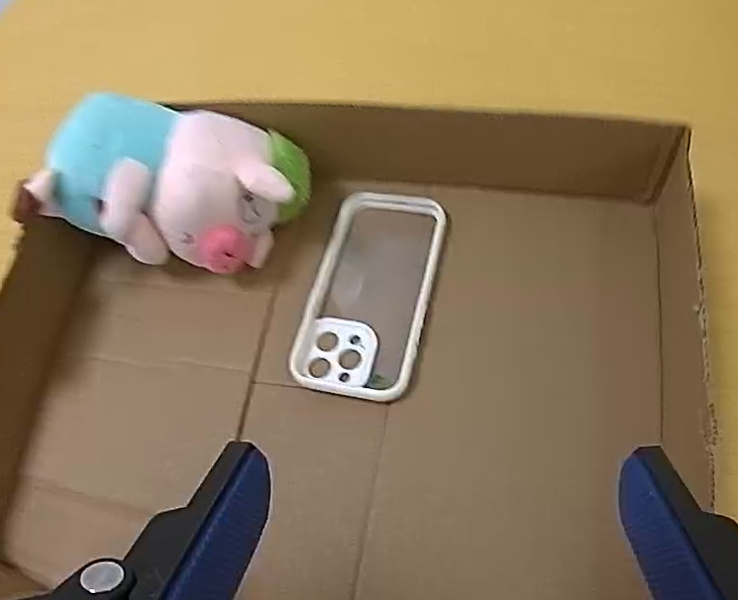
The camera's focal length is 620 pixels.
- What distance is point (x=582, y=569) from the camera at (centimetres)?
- 30.8 centimetres
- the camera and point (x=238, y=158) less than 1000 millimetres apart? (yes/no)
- Yes
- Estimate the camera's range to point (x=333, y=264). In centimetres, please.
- 42.7 centimetres
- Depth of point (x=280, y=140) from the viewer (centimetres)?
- 40.7 centimetres
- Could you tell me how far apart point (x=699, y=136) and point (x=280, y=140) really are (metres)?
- 0.342 metres
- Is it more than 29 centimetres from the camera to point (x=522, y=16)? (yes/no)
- Yes
